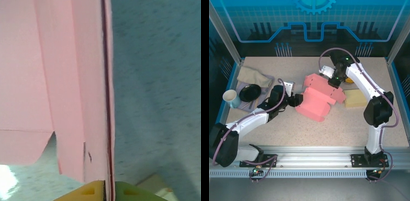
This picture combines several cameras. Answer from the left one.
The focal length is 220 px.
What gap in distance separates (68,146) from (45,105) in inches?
1.88

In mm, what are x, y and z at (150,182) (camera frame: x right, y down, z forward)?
(60, 99, 251)

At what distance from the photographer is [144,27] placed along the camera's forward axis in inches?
9.81

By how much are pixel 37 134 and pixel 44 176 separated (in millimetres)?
62

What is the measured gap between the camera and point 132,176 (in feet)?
0.865

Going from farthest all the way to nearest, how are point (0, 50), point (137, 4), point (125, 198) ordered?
1. point (137, 4)
2. point (0, 50)
3. point (125, 198)

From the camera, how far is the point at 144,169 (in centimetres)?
26.4

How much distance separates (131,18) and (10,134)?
186mm

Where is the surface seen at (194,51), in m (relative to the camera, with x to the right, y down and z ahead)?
(0.112, -0.058, 0.255)

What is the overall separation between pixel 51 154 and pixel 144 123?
0.117m

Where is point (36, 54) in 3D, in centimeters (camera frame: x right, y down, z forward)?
(-6.1, -4.4, 20.9)

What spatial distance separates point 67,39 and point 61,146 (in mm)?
109

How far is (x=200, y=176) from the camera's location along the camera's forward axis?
0.270 metres

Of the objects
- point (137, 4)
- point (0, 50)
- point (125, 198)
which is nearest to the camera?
point (125, 198)

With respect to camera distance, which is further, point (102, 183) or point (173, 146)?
point (173, 146)

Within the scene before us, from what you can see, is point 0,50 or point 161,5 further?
point 161,5

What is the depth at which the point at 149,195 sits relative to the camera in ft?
0.241

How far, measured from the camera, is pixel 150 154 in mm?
263

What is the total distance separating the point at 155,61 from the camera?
0.253 metres

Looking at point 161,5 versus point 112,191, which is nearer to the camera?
point 112,191

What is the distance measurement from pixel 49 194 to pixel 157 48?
0.218 meters

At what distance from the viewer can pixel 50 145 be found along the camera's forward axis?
0.254 m

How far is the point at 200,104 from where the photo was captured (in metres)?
0.261
